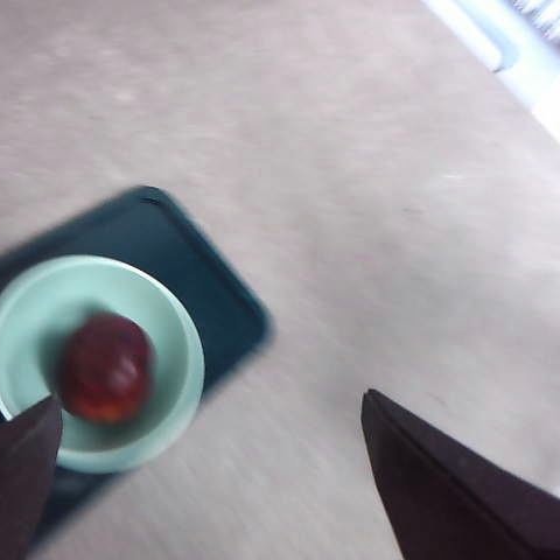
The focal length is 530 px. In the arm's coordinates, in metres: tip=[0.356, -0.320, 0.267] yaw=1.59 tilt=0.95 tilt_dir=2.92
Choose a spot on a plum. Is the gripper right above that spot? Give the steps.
Plum: pixel (105, 356)
Where the gripper would land: (88, 532)
Gap right in the image ≈ -0.008 m (measured parallel to the ground, though from here the point appears right of the landing spot)
Gap up in the image ≈ 0.087 m
Image right, in the arm's axes = (cos(yaw), sin(yaw)) = (cos(1.59), sin(1.59)) = (-0.019, 1.000)
Image up, in the arm's axes = (-sin(yaw), cos(yaw)) = (-1.000, -0.019)
Move = gap right * image right + gap up * image up = -0.008 * (-0.019, 1.000) + 0.087 * (-1.000, -0.019) = (-0.087, -0.010) m
Goal = tip + move = (0.356, -0.320) + (-0.087, -0.010) = (0.269, -0.330) m
Length of the move = sqrt((-0.087)^2 + (-0.010)^2) = 0.088 m
Lined up (within 0.02 m)? 0.088 >= 0.02, so no
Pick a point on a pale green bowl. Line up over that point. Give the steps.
Pale green bowl: pixel (50, 298)
Where the gripper would land: (88, 532)
Gap right in the image ≈ -0.045 m
Gap up in the image ≈ 0.130 m
Image right, in the arm's axes = (cos(yaw), sin(yaw)) = (cos(1.59), sin(1.59)) = (-0.019, 1.000)
Image up, in the arm's axes = (-sin(yaw), cos(yaw)) = (-1.000, -0.019)
Move = gap right * image right + gap up * image up = -0.045 * (-0.019, 1.000) + 0.130 * (-1.000, -0.019) = (-0.129, -0.047) m
Goal = tip + move = (0.356, -0.320) + (-0.129, -0.047) = (0.227, -0.367) m
Length of the move = sqrt((-0.129)^2 + (-0.047)^2) = 0.137 m
Lined up already (within 0.02 m)? 0.137 >= 0.02, so no
